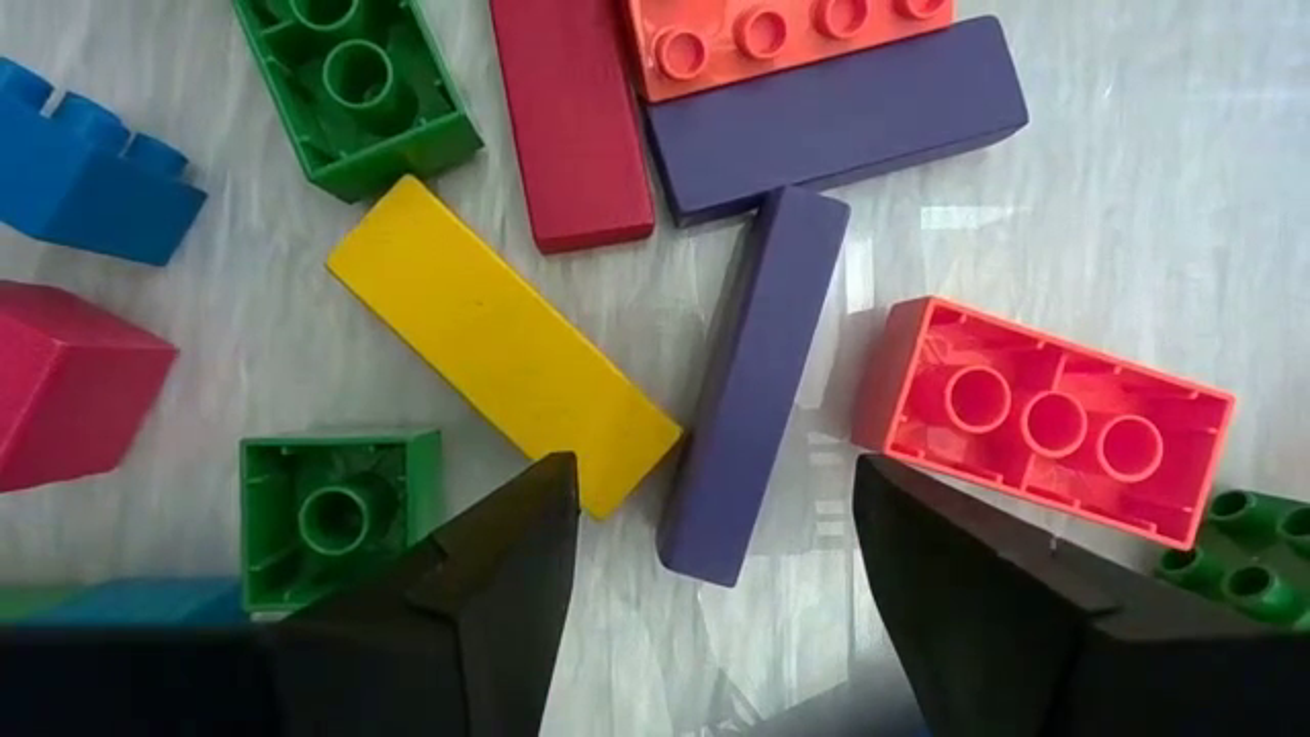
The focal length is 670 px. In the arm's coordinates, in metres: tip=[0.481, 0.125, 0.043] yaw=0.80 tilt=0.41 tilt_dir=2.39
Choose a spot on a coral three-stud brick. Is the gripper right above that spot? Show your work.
Coral three-stud brick: at (1051, 418)
Where the gripper would land: (708, 471)
Gap right in the image ~ 0.069 m
Gap up in the image ~ 0.011 m
Image right, in the arm's axes = (cos(yaw), sin(yaw)) = (cos(0.80), sin(0.80)) = (0.697, 0.717)
Image up, in the arm's axes = (-sin(yaw), cos(yaw)) = (-0.717, 0.697)
Move = gap right * image right + gap up * image up = 0.069 * (0.697, 0.717) + 0.011 * (-0.717, 0.697) = (0.040, 0.057) m
Goal = tip + move = (0.481, 0.125) + (0.040, 0.057) = (0.521, 0.182) m
Distance to move = sqrt(0.040**2 + 0.057**2) = 0.070 m
Lined up (within 0.02 m)? 0.070 >= 0.02, so no
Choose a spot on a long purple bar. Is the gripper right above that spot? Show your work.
Long purple bar: at (748, 385)
Where the gripper would land: (708, 471)
Gap right in the image ~ 0.007 m
Gap up in the image ~ 0.017 m
Image right, in the arm's axes = (cos(yaw), sin(yaw)) = (cos(0.80), sin(0.80)) = (0.697, 0.717)
Image up, in the arm's axes = (-sin(yaw), cos(yaw)) = (-0.717, 0.697)
Move = gap right * image right + gap up * image up = 0.007 * (0.697, 0.717) + 0.017 * (-0.717, 0.697) = (-0.007, 0.017) m
Goal = tip + move = (0.481, 0.125) + (-0.007, 0.017) = (0.474, 0.142) m
Distance to move = sqrt((-0.007)**2 + 0.017**2) = 0.018 m
Lined up (within 0.02 m)? 0.018 < 0.02, so yes
